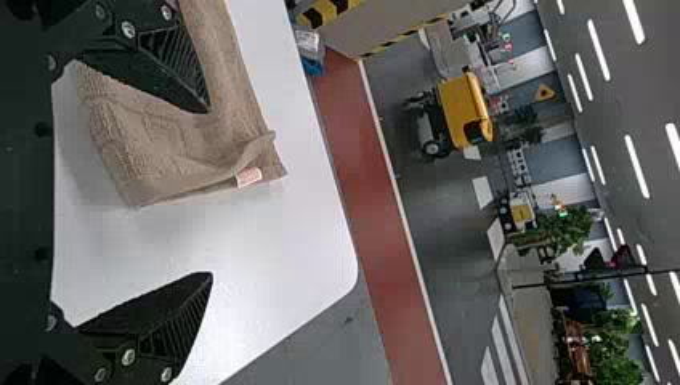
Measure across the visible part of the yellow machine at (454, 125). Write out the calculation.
True size ≈ 74.2 cm
Edge pixels: (440, 85), (462, 148)
Size in pixels = sqrt((462 - 440)^2 + (148 - 85)^2) = 67 px
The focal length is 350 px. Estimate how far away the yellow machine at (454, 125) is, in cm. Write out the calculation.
Depth = focal length * true size / size in pixels = 350 * 74.2 / 67 = 387.6 cm
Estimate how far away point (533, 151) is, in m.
13.334
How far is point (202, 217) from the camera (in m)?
0.287
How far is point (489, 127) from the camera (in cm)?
374.7
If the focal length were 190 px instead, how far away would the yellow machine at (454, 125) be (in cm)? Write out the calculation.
Depth = focal length * true size / size in pixels = 190 * 74.2 / 67 = 210.4 cm
